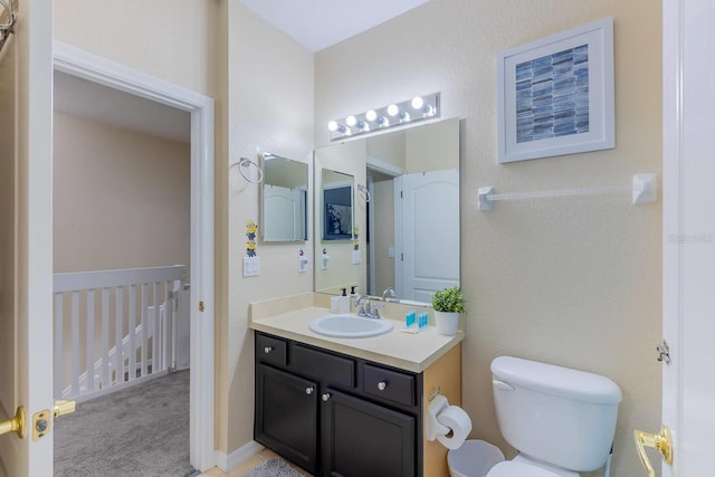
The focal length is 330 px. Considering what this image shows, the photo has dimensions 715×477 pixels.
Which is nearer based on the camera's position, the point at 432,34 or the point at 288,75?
the point at 432,34

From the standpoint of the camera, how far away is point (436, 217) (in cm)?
190

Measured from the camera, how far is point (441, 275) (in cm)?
188

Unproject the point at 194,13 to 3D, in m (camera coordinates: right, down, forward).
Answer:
(-0.91, -1.26, 1.84)

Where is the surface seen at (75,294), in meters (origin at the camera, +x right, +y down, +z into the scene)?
(-2.27, 0.45, 2.65)

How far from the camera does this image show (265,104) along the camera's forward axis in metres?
2.10

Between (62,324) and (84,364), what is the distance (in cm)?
87

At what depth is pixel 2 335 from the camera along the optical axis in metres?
0.78

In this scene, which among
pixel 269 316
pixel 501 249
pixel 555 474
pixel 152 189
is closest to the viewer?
pixel 555 474

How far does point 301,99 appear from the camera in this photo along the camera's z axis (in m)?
2.36

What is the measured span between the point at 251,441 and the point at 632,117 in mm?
2588

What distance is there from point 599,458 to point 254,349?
1769mm

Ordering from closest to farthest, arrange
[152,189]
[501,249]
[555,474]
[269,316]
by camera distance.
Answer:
[555,474]
[501,249]
[269,316]
[152,189]

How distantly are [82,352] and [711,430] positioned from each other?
13.7ft

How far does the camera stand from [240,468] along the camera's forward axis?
6.23 ft

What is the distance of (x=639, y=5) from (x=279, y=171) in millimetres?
1951

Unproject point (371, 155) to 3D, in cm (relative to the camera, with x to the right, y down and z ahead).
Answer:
(9, -55, 219)

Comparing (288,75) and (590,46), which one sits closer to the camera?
(590,46)

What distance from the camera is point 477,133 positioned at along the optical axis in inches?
69.1

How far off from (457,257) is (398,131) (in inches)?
34.1

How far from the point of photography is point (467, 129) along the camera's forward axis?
1783 mm

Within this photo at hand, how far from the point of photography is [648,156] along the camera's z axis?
135 cm

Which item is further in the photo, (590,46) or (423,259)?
(423,259)
